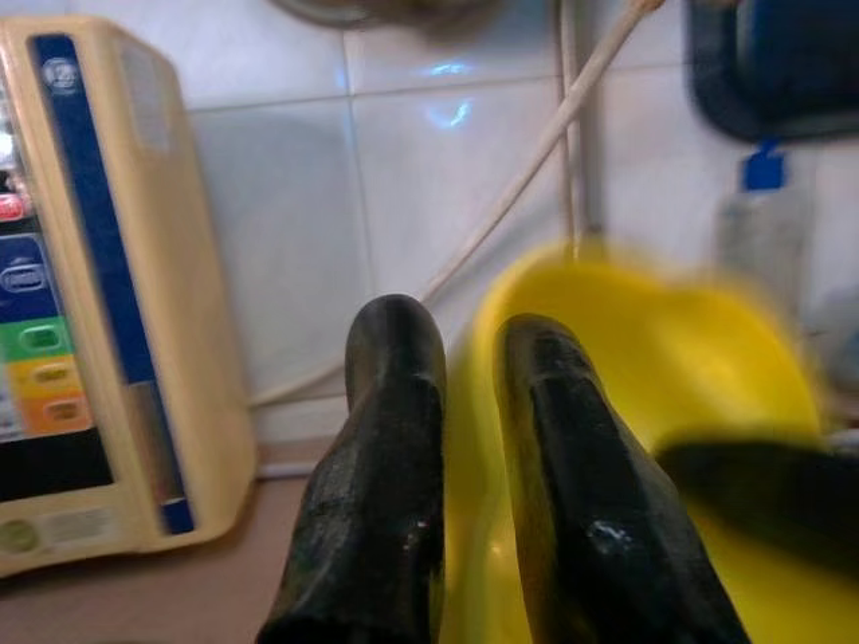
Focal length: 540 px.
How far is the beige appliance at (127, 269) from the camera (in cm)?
27.4
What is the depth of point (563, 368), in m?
0.077
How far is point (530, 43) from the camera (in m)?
0.414
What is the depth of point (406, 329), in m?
0.092
